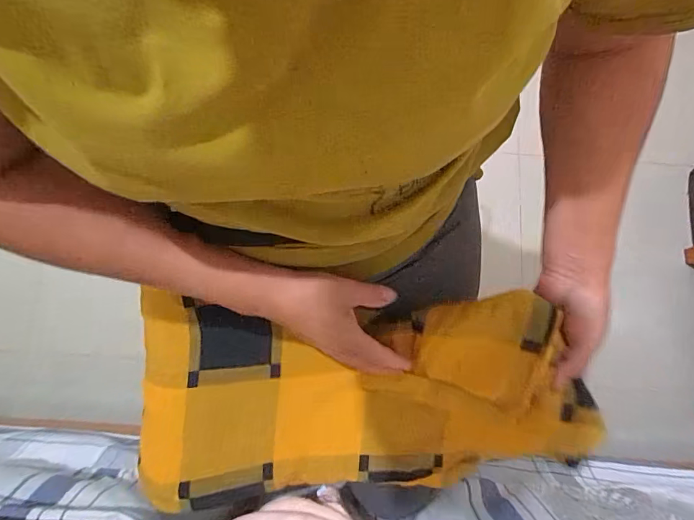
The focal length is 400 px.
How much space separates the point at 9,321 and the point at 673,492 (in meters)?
1.529

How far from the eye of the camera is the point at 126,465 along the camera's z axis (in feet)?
2.079

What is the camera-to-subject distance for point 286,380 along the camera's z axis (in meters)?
0.441

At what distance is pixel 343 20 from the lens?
159 millimetres

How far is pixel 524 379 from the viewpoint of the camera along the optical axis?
13.83 inches

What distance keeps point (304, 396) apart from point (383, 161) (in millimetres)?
312

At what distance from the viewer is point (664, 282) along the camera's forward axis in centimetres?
103.3

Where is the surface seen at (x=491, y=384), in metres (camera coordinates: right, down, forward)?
(0.139, 0.119, 0.377)

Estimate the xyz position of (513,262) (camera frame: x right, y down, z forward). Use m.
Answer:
(0.439, 0.008, 1.023)

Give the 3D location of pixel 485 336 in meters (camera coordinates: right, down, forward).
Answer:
(0.128, 0.070, 0.361)

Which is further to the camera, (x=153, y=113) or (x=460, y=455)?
(x=460, y=455)

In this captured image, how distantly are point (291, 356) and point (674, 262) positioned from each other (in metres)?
1.106

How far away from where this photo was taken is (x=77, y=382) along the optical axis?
1.083 metres

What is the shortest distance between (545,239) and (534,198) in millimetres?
717

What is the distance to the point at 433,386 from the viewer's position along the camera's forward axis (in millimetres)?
414

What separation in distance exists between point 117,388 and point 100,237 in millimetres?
1091

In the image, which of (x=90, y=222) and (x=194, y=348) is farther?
(x=194, y=348)

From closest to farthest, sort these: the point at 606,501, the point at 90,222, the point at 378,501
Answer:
the point at 90,222, the point at 378,501, the point at 606,501

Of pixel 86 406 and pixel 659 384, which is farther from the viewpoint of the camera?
pixel 86 406

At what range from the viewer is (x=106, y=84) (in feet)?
0.551

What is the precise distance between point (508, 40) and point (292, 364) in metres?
0.369

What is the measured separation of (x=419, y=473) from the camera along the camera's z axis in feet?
1.423

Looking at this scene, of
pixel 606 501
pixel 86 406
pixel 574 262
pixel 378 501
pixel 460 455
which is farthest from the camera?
pixel 86 406
